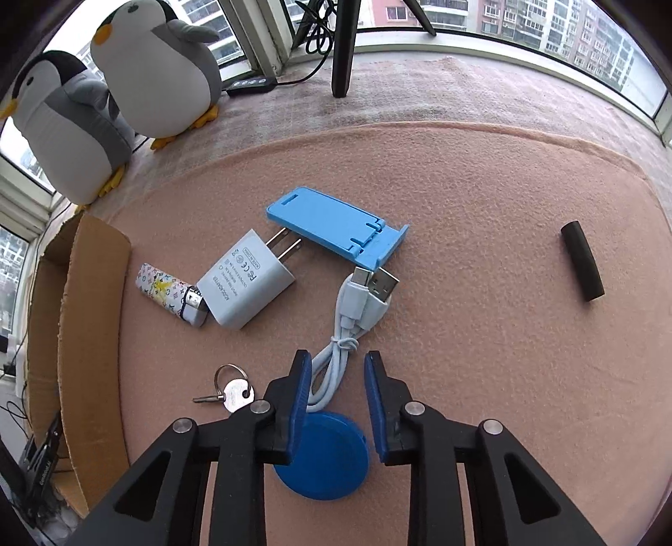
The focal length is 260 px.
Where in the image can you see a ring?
(229,388)

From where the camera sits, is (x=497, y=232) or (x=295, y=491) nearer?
(x=295, y=491)

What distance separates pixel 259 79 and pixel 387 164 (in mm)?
217

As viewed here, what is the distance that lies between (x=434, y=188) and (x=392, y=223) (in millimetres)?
40

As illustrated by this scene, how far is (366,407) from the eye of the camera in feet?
0.401

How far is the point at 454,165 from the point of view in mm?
152

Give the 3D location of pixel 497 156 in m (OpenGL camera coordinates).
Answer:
(0.122, 0.103, -0.149)

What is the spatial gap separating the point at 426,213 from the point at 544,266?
0.084 meters

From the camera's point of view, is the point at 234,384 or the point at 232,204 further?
the point at 232,204

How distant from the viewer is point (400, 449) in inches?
2.48

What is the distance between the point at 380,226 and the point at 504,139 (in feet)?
0.475

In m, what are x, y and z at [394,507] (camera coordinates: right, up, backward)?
(0.031, -0.118, -0.103)

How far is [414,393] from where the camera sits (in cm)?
12.0

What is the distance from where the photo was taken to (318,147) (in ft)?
0.574

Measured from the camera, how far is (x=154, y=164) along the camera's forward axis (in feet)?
0.741

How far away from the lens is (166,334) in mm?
154

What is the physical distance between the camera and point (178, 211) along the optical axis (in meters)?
0.185
